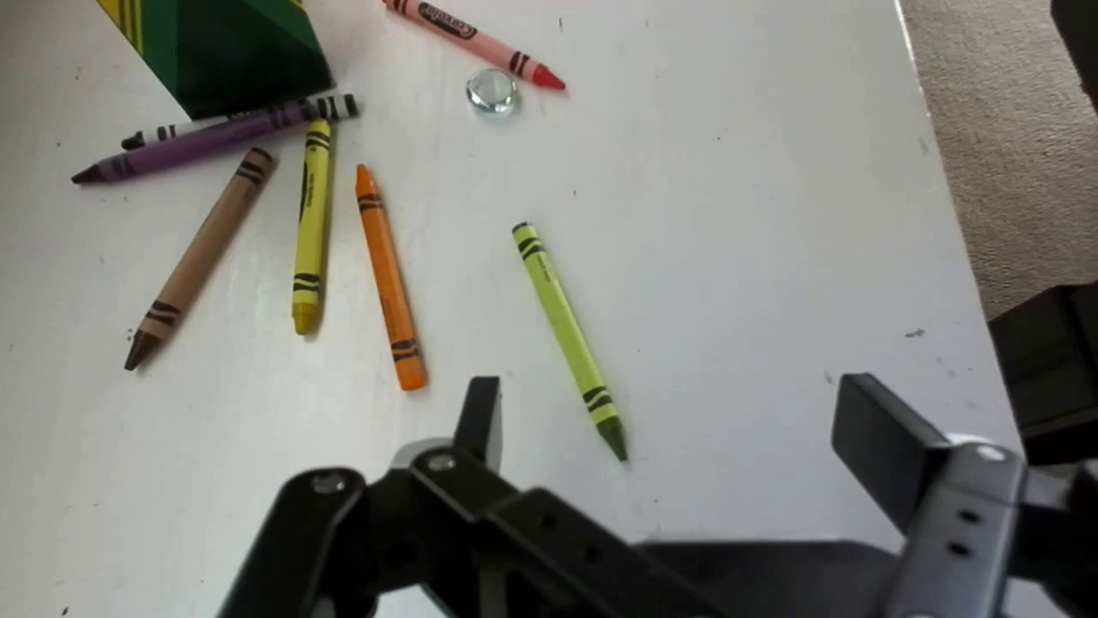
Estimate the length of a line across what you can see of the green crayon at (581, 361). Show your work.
Actual size ≈ 9.3 cm
Edges: (521, 223), (625, 461)
Size in the image = √((625 − 521)² + (461 − 223)²) = 260 px
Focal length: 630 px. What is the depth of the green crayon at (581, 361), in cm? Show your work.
Depth = focal length × actual size ÷ size in the image = 630 × 9.3 ÷ 260 = 22.5 cm
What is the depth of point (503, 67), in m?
0.265
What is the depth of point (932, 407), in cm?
21.8
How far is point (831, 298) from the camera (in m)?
0.232
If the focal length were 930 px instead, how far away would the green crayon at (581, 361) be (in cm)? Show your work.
Depth = focal length × actual size ÷ size in the image = 930 × 9.3 ÷ 260 = 33.3 cm
